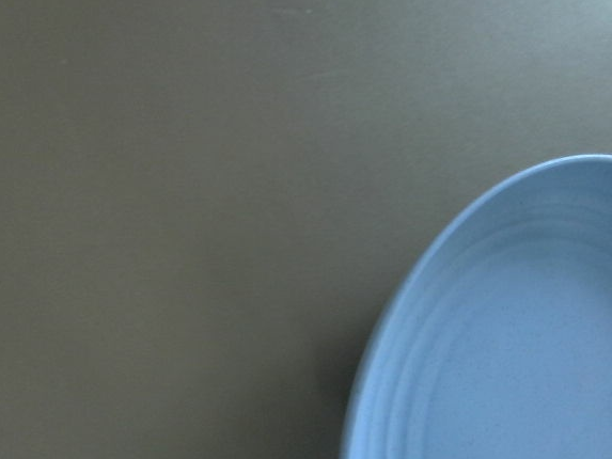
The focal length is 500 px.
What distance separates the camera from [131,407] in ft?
0.549

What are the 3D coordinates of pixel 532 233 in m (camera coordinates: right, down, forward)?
(0.087, 0.001, 0.191)

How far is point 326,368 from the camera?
0.186 meters

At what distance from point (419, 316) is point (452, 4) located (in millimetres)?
137

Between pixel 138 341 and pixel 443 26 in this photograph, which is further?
pixel 443 26

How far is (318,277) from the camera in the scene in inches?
7.43

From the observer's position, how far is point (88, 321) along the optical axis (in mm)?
166

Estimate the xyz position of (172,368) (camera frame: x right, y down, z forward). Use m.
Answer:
(-0.046, 0.048, 0.172)

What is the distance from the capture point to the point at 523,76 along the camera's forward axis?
0.223 m

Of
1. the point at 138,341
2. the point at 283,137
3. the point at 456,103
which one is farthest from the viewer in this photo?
the point at 456,103

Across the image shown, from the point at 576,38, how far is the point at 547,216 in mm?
101

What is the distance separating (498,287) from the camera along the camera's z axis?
0.190 m

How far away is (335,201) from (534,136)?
99 millimetres

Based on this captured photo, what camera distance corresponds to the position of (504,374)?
19.3 centimetres

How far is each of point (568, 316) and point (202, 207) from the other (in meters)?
0.152

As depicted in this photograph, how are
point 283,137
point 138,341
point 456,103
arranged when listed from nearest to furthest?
point 138,341 < point 283,137 < point 456,103

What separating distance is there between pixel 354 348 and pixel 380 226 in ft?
0.159

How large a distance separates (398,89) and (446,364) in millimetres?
111

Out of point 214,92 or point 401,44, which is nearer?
point 214,92

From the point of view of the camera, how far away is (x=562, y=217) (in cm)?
19.3

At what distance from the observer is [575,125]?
0.228 metres

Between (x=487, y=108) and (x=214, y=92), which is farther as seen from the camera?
(x=487, y=108)

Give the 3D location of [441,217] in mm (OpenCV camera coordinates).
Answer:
(56, -5, 205)
